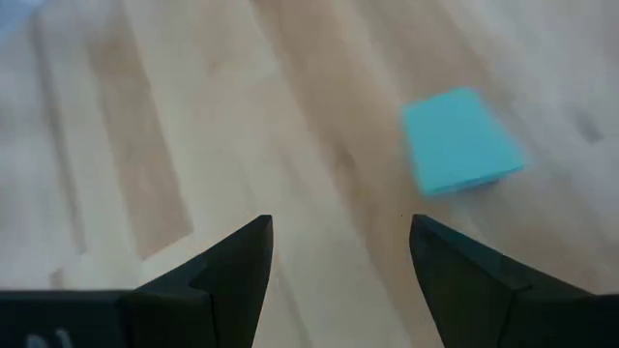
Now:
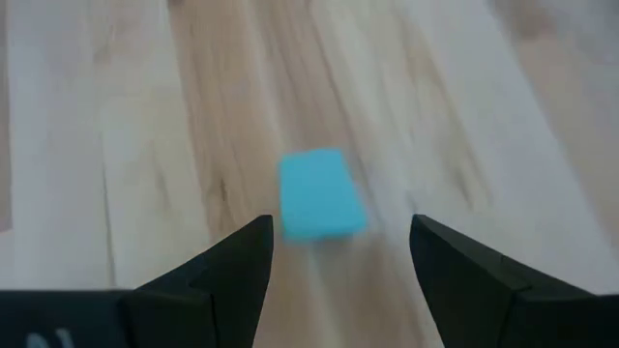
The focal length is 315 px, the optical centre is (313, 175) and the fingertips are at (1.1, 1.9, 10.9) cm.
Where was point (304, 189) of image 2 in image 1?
[437, 137]
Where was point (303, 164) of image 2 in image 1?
[428, 112]
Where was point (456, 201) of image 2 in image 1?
out of view
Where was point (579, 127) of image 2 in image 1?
out of view
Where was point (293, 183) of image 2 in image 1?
[422, 133]
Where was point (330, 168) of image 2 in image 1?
[463, 108]
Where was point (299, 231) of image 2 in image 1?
[435, 186]
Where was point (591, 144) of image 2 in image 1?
out of view
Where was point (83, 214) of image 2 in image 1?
[237, 208]
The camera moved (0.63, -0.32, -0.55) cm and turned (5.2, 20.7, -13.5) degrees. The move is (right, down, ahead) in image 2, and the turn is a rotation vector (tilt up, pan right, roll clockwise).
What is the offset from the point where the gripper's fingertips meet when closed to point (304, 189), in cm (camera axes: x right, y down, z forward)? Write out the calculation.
Same point in image 1: (437, 137)
Lens distortion: small
With the camera's turn undone = (437, 137) rotated by (-5.2, -20.7, 13.5) degrees = (320, 182)
Disparity in x = 320 − 304 = 16 px
Pixels from centre = 320 − 313 = 7 px
Depth = (focal length × move right − pixels from centre × move ahead) ÷ disparity = (315 × 0.63 − 7 × (-0.55)) ÷ 16 = (198.45 − (-3.85)) ÷ 16 = 202.3 ÷ 16 = 12.6 cm
Right of the camera = (x − centre x) × depth ÷ focal length = (304 − 313) × 12.6 ÷ 315 = -0.4 cm
Down from the camera = (y − centre y) × depth ÷ focal length = (189 − 175) × 12.6 ÷ 315 = 0.6 cm
Offset = (right, down, depth) − fingertips = (-0.4, 0.6, 12.6) − (1.1, 1.9, 10.9) = (-1.5, -1.3, 1.7) cm
Between the fingers? no
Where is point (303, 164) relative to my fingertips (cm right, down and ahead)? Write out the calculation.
Same point in image 1: (428, 112)
Lens distortion: small
With the camera's turn undone = (428, 112) rotated by (-5.2, -20.7, 13.5) degrees = (317, 158)
Disparity in x = 317 − 303 = 14 px
Pixels from centre = 317 − 313 = 4 px
Depth = (focal length × move right − pixels from centre × move ahead) ÷ disparity = (315 × 0.63 − 4 × (-0.55)) ÷ 14 = (198.45 − (-2.2)) ÷ 14 = 200.65 ÷ 14 = 14.3 cm
Right of the camera = (x − centre x) × depth ÷ focal length = (303 − 313) × 14.3 ÷ 315 = -0.5 cm
Down from the camera = (y − centre y) × depth ÷ focal length = (164 − 175) × 14.3 ÷ 315 = -0.5 cm
Offset = (right, down, depth) − fingertips = (-0.5, -0.5, 14.3) − (1.1, 1.9, 10.9) = (-1.6, -2.4, 3.4) cm
Between the fingers? no
